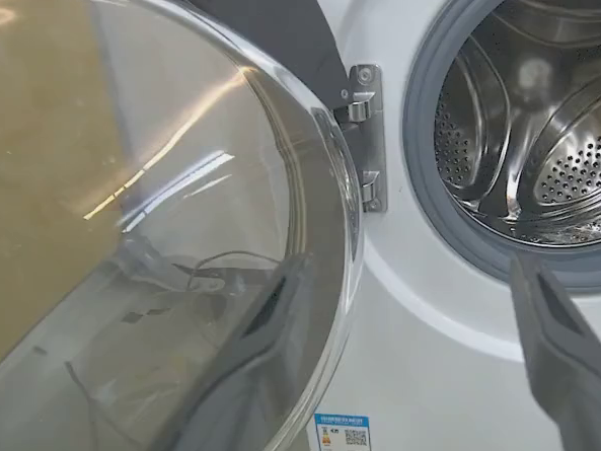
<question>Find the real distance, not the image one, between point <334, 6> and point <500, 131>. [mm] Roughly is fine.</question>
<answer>460 mm</answer>
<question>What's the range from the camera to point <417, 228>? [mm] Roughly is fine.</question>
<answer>487 mm</answer>
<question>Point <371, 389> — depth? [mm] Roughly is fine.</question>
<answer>565 mm</answer>
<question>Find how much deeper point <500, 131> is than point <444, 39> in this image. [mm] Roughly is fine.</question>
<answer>357 mm</answer>
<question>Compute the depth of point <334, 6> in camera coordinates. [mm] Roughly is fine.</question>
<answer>414 mm</answer>
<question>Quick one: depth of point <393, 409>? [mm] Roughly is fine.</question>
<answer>569 mm</answer>
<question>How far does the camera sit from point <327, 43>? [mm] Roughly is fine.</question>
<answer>372 mm</answer>
